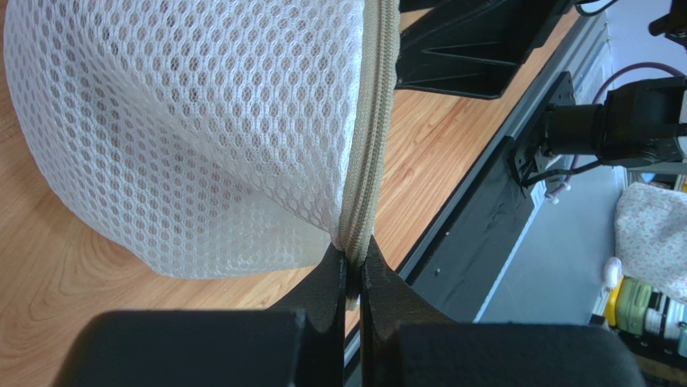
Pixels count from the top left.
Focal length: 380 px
Tell which is farther away: point (153, 60) or point (62, 193). Answer: Point (62, 193).
Tell which is farther away: point (295, 10) or point (28, 49). Answer: Point (28, 49).
Tell which is farther away: point (590, 179) or point (170, 178). Answer: Point (590, 179).
